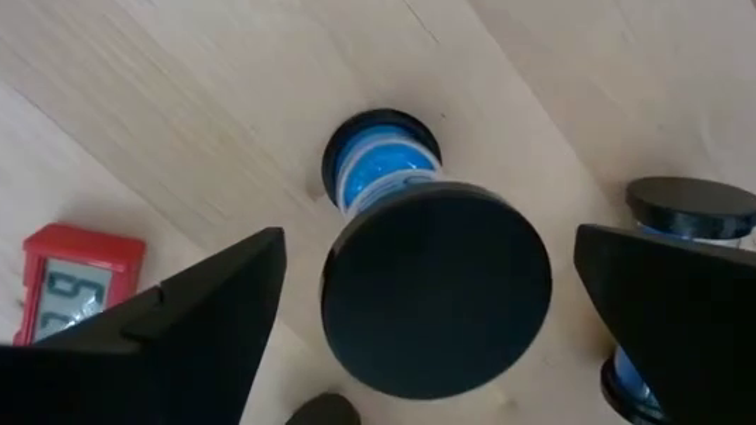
Operator: Give me the side offset to the red digital timer at (79,280), measured from the fingertips. (in m)
Robot: Left 0.125 m
Operator: Report the distance the red digital timer at (79,280) lies ahead of the fingertips along the gripper's heading. (in m)
Robot: 0.045 m
Operator: Find the gripper-frame vertical offset from the pointing axis to the red digital timer at (79,280). (in m)
Robot: Down 0.040 m
